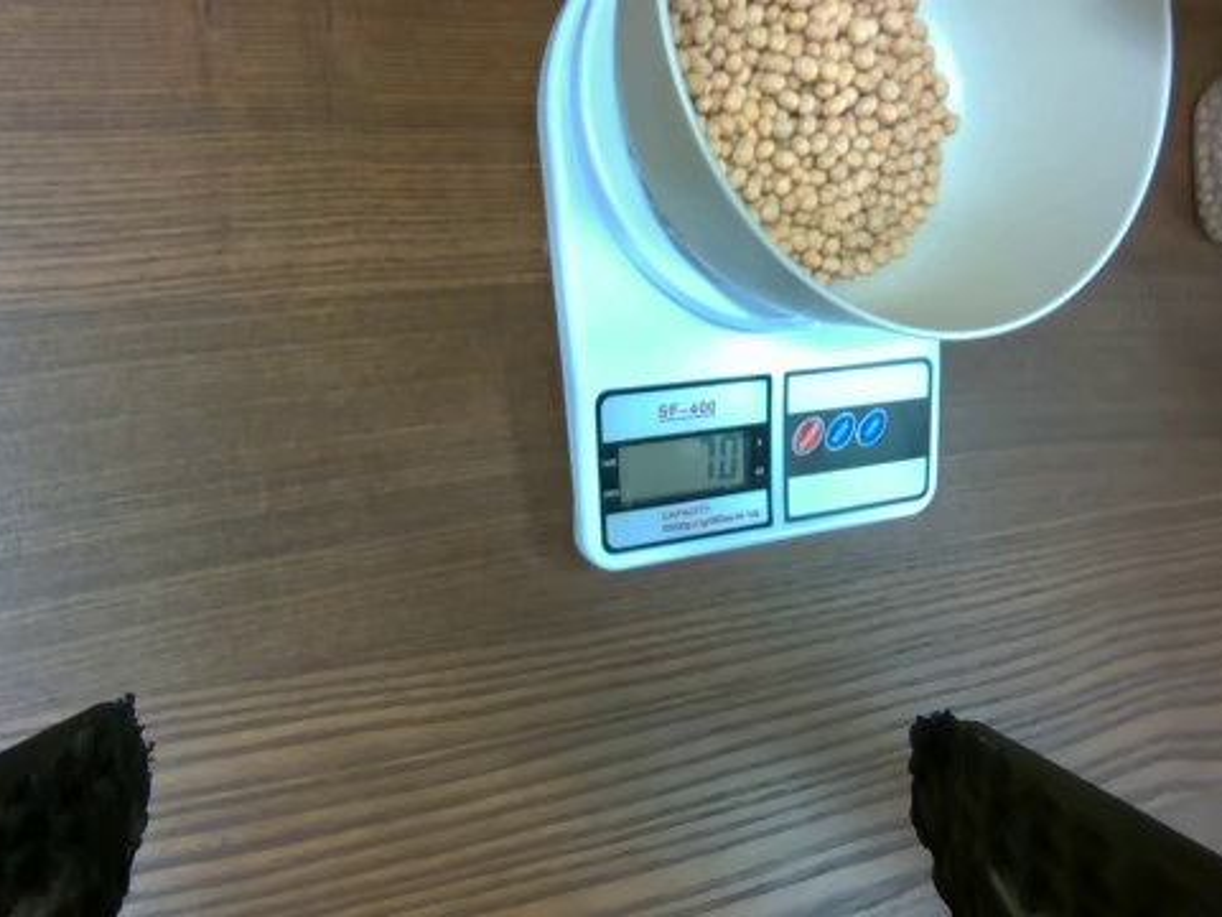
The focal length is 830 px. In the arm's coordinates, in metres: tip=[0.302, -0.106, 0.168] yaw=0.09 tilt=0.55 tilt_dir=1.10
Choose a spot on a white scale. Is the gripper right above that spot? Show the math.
White scale: pixel (754, 411)
Going straight down, the gripper lands at: (372, 562)
Error right in the image ≈ 0.129 m
Error up in the image ≈ 0.052 m
Image right, in the arm's axes = (cos(yaw), sin(yaw)) = (cos(0.09), sin(0.09)) = (0.996, 0.090)
Image up, in the arm's axes = (-sin(yaw), cos(yaw)) = (-0.090, 0.996)
Move = error right × image right + error up × image up = 0.129 × (0.996, 0.090) + 0.052 × (-0.090, 0.996) = (0.124, 0.063) m
Target = tip + move = (0.302, -0.106) + (0.124, 0.063) = (0.426, -0.043) m
Length of the move = √(0.124² + 0.063²) = 0.139 m
Lined up (within 0.02 m)? 0.139 ≥ 0.02, so no
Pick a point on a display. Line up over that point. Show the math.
Display: pixel (686, 467)
Going straight down, the gripper lands at: (372, 562)
Error right in the image ≈ 0.103 m
Error up in the image ≈ 0.032 m
Image right, in the arm's axes = (cos(yaw), sin(yaw)) = (cos(0.09), sin(0.09)) = (0.996, 0.090)
Image up, in the arm's axes = (-sin(yaw), cos(yaw)) = (-0.090, 0.996)
Move = error right × image right + error up × image up = 0.103 × (0.996, 0.090) + 0.032 × (-0.090, 0.996) = (0.100, 0.041) m
Target = tip + move = (0.302, -0.106) + (0.100, 0.041) = (0.402, -0.065) m
Length of the move = √(0.100² + 0.041²) = 0.108 m
Lined up before moving (within 0.02 m)? 0.108 ≥ 0.02, so no
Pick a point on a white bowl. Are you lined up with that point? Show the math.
White bowl: pixel (1052, 64)
Going straight down, the gripper lands at: (372, 562)
Error right in the image ≈ 0.202 m
Error up in the image ≈ 0.160 m
Image right, in the arm's axes = (cos(yaw), sin(yaw)) = (cos(0.09), sin(0.09)) = (0.996, 0.090)
Image up, in the arm's axes = (-sin(yaw), cos(yaw)) = (-0.090, 0.996)
Move = error right × image right + error up × image up = 0.202 × (0.996, 0.090) + 0.160 × (-0.090, 0.996) = (0.187, 0.178) m
Target = tip + move = (0.302, -0.106) + (0.187, 0.178) = (0.489, 0.072) m
Length of the move = √(0.187² + 0.178²) = 0.258 m
Lined up (within 0.02 m)? 0.258 ≥ 0.02, so no
